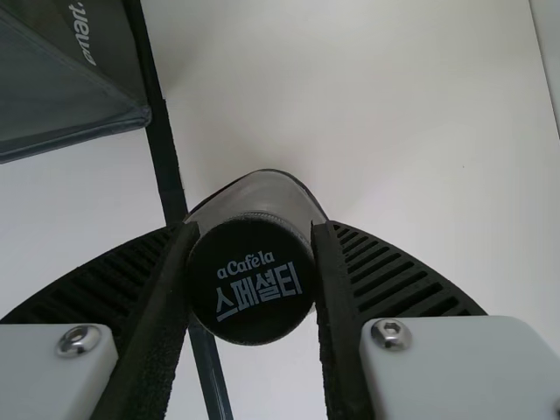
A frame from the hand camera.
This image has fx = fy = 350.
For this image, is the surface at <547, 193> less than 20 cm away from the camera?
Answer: no
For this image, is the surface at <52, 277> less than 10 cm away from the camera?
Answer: no
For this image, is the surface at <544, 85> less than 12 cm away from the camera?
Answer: no
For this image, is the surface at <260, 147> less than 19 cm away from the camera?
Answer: no
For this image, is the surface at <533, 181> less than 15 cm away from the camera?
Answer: no
